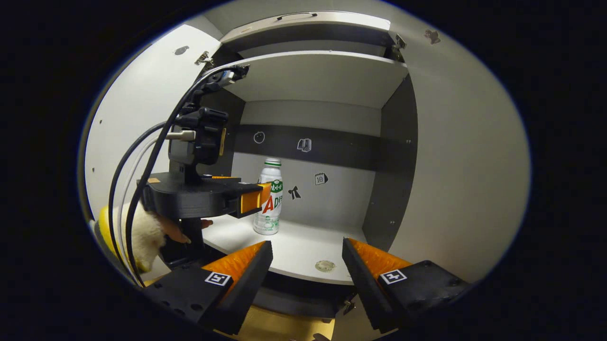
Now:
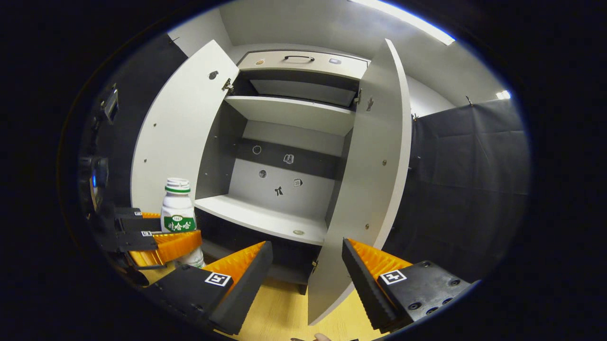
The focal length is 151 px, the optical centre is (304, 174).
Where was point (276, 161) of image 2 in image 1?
[287, 150]
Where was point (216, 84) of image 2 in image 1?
[187, 59]
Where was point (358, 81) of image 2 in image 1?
[386, 31]
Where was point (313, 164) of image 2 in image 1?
[341, 150]
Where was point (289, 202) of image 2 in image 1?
[311, 209]
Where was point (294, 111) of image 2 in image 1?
[302, 70]
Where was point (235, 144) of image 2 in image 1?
[230, 134]
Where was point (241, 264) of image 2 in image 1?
on the gripper
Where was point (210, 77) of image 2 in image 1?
[177, 53]
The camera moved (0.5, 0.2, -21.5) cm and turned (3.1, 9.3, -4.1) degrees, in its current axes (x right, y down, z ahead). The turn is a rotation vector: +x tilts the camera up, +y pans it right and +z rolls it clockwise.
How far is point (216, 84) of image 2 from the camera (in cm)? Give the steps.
In image 1: (187, 59)
Lens distortion: too large to triangulate
Depth ≈ 35.0 cm
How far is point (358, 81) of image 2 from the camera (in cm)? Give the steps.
In image 1: (386, 31)
Lens distortion: too large to triangulate
Depth ≈ 41.4 cm
